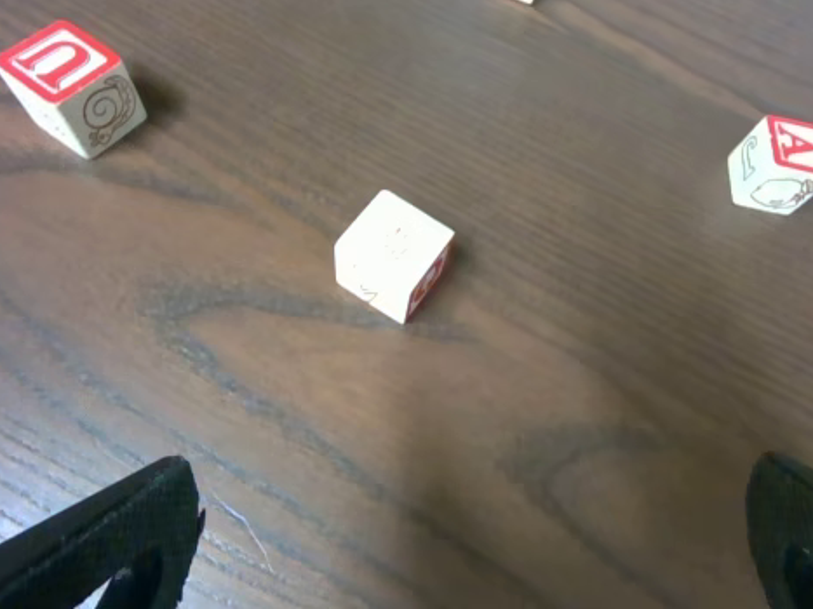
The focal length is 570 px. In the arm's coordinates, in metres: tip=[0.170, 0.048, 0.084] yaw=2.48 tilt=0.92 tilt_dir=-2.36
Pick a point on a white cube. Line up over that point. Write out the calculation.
White cube: pixel (63, 72)
Spot straight below the gripper: (412, 539)
Error right in the image ≈ -0.132 m
Error up in the image ≈ 0.144 m
Image right, in the arm's axes = (cos(yaw), sin(yaw)) = (cos(2.48), sin(2.48)) = (-0.789, 0.614)
Image up, in the arm's axes = (-sin(yaw), cos(yaw)) = (-0.614, -0.789)
Move = error right × image right + error up × image up = -0.132 × (-0.789, 0.614) + 0.144 × (-0.614, -0.789) = (0.016, -0.195) m
New position = tip + move = (0.170, 0.048) + (0.016, -0.195) = (0.186, -0.147) m
Length of the move = √(0.016² + (-0.195)²) = 0.196 m
Lined up already (within 0.02 m)? 0.196 ≥ 0.02, so no
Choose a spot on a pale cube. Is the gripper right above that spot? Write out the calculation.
Pale cube: pixel (779, 164)
Spot straight below the gripper: (412, 539)
Error right in the image ≈ 0.146 m
Error up in the image ≈ 0.146 m
Image right, in the arm's axes = (cos(yaw), sin(yaw)) = (cos(2.48), sin(2.48)) = (-0.789, 0.614)
Image up, in the arm's axes = (-sin(yaw), cos(yaw)) = (-0.614, -0.789)
Move = error right × image right + error up × image up = 0.146 × (-0.789, 0.614) + 0.146 × (-0.614, -0.789) = (-0.205, -0.026) m
New position = tip + move = (0.170, 0.048) + (-0.205, -0.026) = (-0.035, 0.022) m
Length of the move = √((-0.205)² + (-0.026)²) = 0.207 m
Lined up (within 0.02 m)? 0.207 ≥ 0.02, so no
